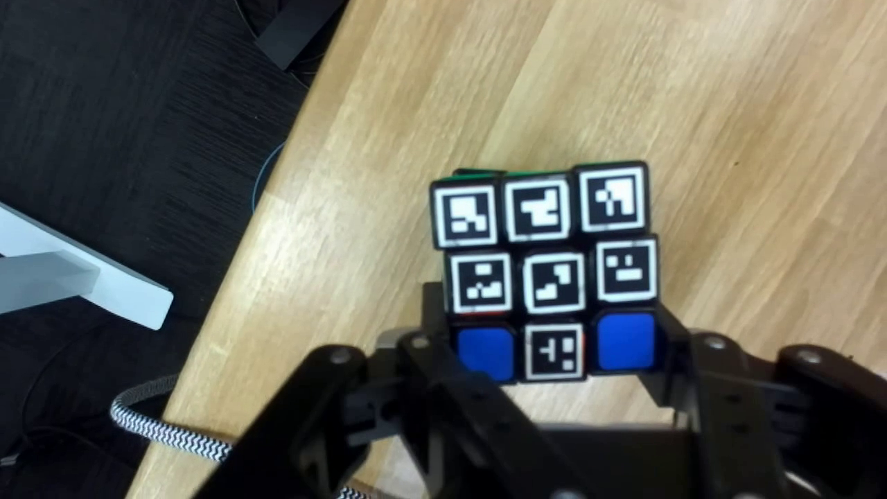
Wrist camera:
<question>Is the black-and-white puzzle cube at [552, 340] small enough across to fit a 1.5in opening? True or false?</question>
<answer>true</answer>
